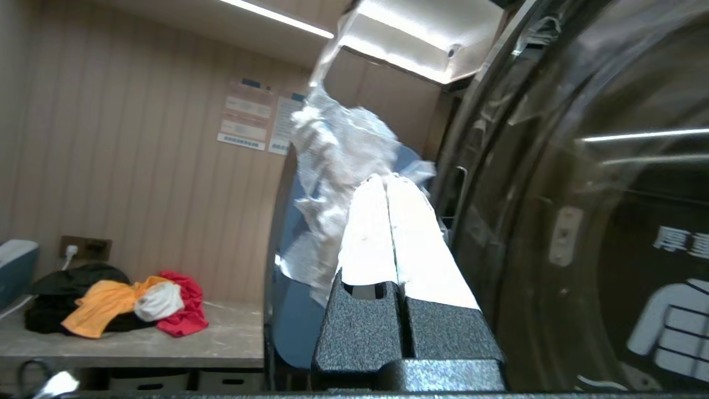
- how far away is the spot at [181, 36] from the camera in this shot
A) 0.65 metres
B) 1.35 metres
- B
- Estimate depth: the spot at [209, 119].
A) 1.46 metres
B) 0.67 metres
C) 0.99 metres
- A
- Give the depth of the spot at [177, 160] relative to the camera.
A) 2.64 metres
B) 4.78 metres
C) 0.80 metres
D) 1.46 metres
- D
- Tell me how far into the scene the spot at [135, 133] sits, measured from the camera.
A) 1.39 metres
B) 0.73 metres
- A
